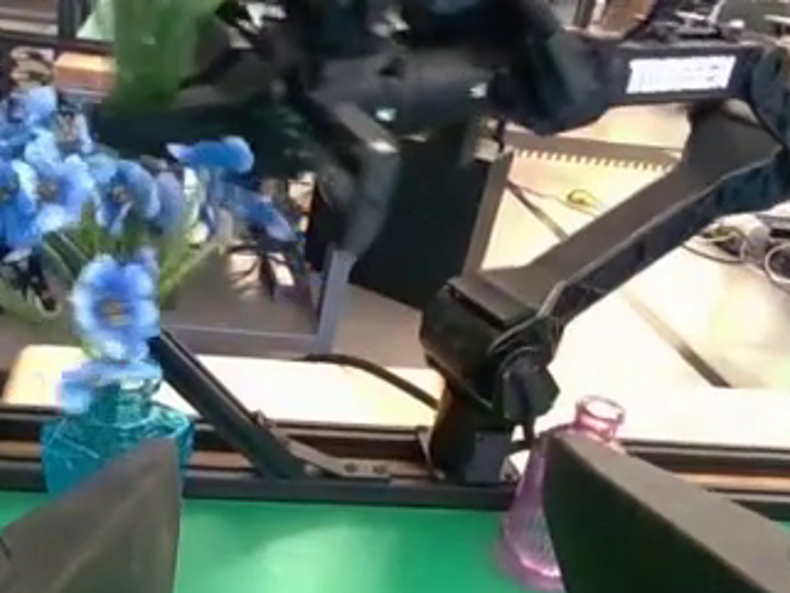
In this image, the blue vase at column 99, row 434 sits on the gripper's left.
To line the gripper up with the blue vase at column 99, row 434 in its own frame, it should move 0.109 m to the left and 0.145 m down.
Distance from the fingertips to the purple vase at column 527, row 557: 0.432 m.
